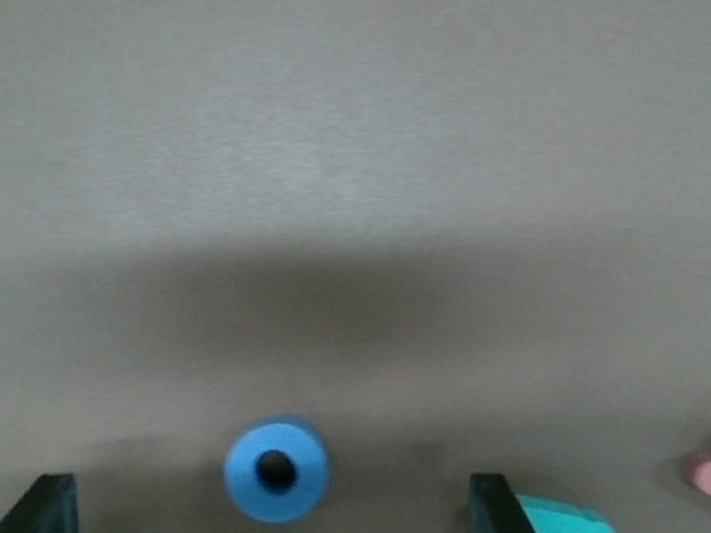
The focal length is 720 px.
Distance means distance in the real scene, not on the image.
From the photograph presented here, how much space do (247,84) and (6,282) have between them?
0.080 meters

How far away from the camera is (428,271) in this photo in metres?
0.188

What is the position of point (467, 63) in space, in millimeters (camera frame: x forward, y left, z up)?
(185, -29, 53)

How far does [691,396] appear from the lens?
0.640ft

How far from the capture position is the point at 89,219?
18.1 centimetres

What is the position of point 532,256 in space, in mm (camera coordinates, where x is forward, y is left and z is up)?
(189, -46, 3)

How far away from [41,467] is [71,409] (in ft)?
0.055

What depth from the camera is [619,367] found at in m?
0.193

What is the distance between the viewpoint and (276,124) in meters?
0.182

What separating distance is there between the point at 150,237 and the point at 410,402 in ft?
0.261

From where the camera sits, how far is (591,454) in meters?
0.194

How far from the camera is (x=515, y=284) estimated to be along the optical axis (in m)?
0.190

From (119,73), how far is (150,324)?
65 mm

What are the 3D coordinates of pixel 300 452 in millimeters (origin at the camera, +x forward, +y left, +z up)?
(182, 14, -46)

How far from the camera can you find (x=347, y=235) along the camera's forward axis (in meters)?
0.186

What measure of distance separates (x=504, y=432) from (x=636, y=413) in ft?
0.115

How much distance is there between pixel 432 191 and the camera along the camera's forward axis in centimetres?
18.6

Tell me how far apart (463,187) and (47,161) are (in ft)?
0.353
